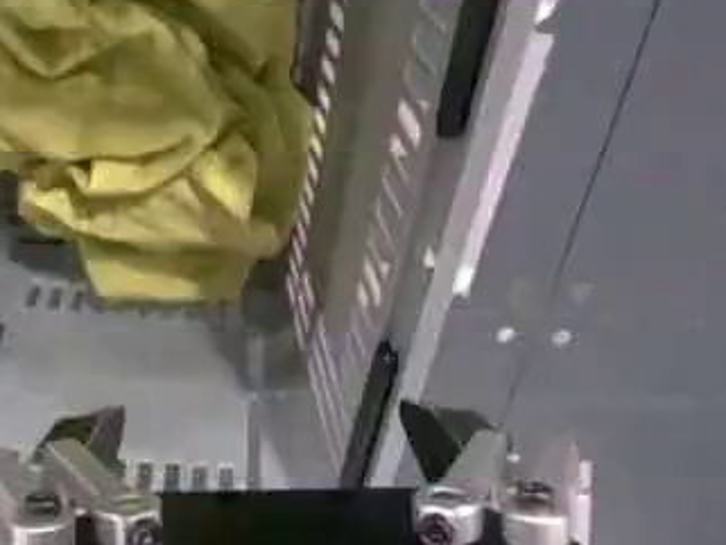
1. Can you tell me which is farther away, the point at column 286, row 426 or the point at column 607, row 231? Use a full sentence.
Checking the point at column 286, row 426 against the point at column 607, row 231, the farther from the camera turns out to be the point at column 607, row 231.
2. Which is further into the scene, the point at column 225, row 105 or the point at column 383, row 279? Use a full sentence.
For the point at column 225, row 105 versus the point at column 383, row 279, the deeper object is the point at column 225, row 105.
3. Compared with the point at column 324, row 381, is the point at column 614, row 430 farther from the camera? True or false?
True
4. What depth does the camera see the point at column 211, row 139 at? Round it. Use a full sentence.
From where the picture was taken, the point at column 211, row 139 is about 46 cm away.
